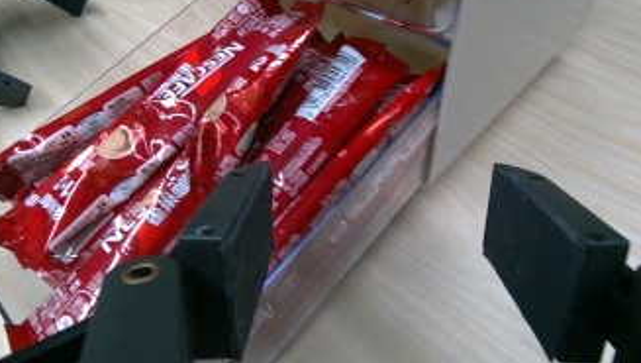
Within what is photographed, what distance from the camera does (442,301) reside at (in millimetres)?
189

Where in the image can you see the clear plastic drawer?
(316,269)

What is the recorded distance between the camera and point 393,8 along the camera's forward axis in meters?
0.136

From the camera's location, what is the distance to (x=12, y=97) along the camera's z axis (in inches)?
10.54

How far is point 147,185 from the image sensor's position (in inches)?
6.38

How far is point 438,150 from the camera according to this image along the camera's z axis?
175mm

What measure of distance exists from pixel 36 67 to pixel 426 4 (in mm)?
294

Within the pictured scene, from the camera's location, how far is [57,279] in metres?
0.154

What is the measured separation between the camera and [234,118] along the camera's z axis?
0.489 feet

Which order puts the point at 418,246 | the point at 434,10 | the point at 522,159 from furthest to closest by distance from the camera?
the point at 522,159, the point at 418,246, the point at 434,10

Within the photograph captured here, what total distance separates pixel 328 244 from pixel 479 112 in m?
0.093

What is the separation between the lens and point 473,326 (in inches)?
7.16

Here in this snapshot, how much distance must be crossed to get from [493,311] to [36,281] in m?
0.181

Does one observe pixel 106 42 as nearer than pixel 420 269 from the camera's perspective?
No

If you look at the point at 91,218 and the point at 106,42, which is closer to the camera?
the point at 91,218

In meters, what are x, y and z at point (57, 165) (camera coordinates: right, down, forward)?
(-0.107, -0.007, 0.177)

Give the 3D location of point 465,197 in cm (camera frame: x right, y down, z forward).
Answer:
(7.4, 0.8, 21.5)
